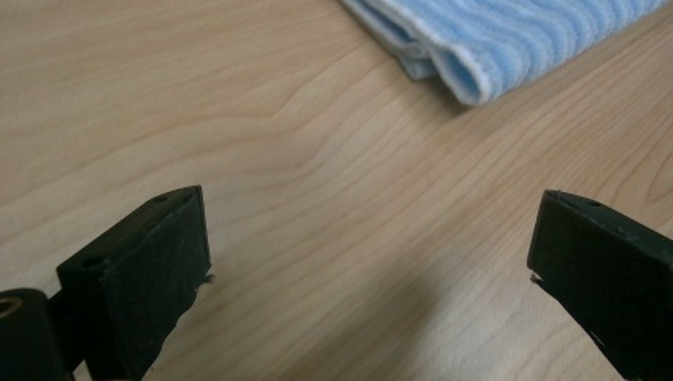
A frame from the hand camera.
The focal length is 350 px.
| the spot at pixel (345, 291) camera depth (centimetres) | 11.2 |
| viewer distance to the spot at pixel (443, 289) (centimetres) | 11.8 |
| camera depth of the spot at pixel (21, 280) (centimetres) | 9.7 |
